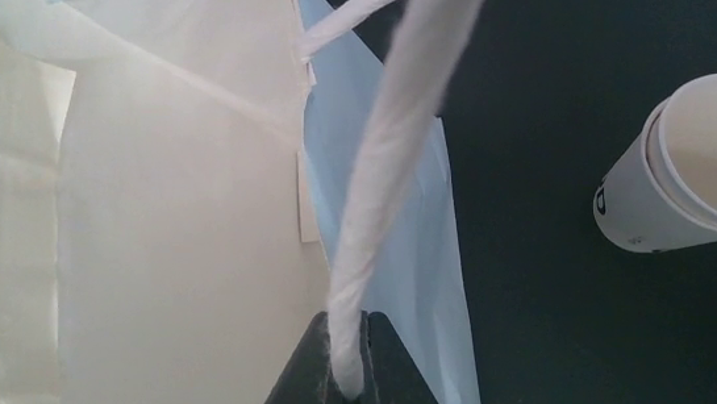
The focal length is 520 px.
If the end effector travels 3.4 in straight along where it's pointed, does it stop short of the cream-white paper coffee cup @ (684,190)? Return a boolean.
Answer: True
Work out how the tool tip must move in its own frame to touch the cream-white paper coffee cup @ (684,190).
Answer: The hand-frame displacement from the fingertips to the cream-white paper coffee cup @ (684,190) is 17.1 cm to the right, 5.5 cm down and 15.7 cm forward.
